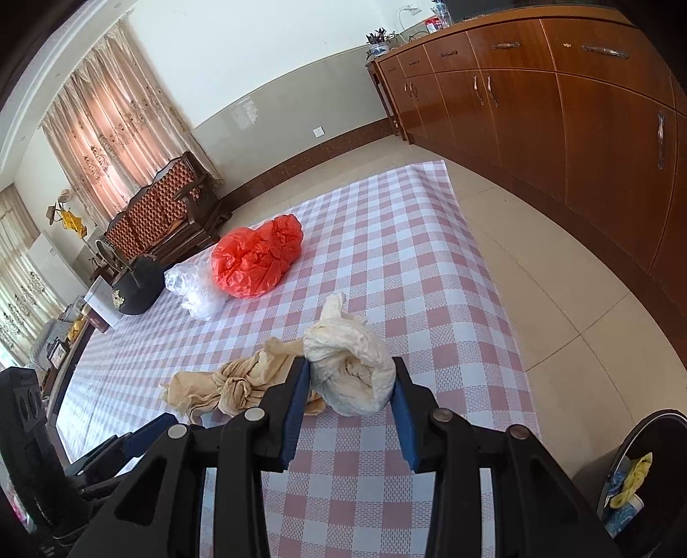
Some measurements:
For the point at column 182, row 144 versus the point at column 138, row 290, closer to the camera is the point at column 138, row 290.
From the viewpoint of this photo, the point at column 356, row 82 is 1822 mm away.
In this image, the depth of the point at column 231, row 406 is roughly 141 mm.
The range from the camera to the point at column 226, row 273 is 241 mm.
